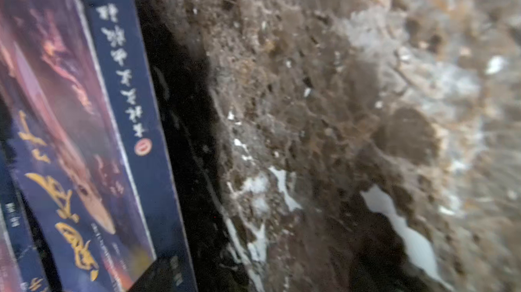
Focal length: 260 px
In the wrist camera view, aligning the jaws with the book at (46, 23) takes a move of 5.7 cm to the left and 7.9 cm up.
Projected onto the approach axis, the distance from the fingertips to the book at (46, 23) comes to 1.1 cm.
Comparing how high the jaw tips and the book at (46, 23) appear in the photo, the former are lower.
